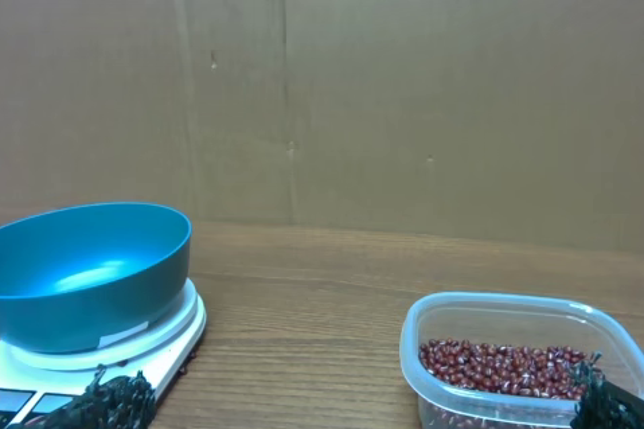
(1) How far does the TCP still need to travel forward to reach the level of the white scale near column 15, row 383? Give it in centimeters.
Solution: 16.8
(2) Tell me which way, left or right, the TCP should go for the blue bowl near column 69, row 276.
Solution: left
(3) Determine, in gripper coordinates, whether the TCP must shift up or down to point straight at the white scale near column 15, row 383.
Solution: down
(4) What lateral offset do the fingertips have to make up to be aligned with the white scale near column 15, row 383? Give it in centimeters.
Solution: 25.7 left
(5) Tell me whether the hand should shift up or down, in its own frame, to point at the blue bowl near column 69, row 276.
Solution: down
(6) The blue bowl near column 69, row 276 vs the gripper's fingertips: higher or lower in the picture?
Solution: higher
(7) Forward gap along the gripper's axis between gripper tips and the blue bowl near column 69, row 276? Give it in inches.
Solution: 10.9
